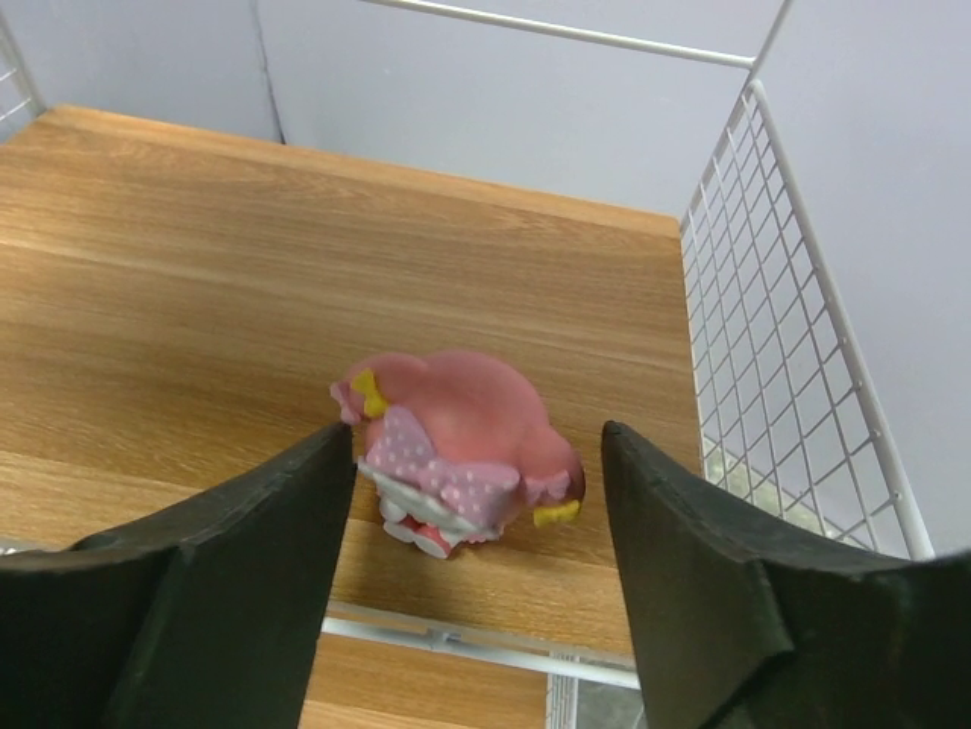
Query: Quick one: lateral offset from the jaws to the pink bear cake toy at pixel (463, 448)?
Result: 0.1cm to the left.
